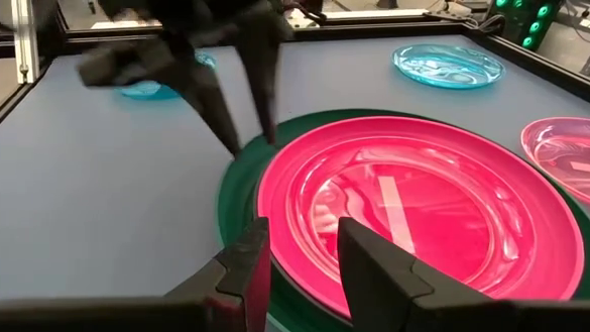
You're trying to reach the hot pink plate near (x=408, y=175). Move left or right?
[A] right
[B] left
[A] right
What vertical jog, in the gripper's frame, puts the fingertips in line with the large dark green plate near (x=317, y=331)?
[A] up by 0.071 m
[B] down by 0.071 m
[B] down by 0.071 m
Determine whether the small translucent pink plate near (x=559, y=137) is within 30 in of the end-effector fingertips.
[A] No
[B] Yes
[B] Yes
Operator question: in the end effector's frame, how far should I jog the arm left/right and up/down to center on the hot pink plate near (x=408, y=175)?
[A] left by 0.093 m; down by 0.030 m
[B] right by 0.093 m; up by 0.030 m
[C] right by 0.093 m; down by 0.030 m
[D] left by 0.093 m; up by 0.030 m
[C] right by 0.093 m; down by 0.030 m
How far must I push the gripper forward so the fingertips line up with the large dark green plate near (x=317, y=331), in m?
0.031 m.
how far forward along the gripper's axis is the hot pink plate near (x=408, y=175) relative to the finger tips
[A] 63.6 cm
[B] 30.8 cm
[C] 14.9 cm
[C] 14.9 cm
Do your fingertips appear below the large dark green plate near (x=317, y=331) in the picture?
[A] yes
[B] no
[B] no
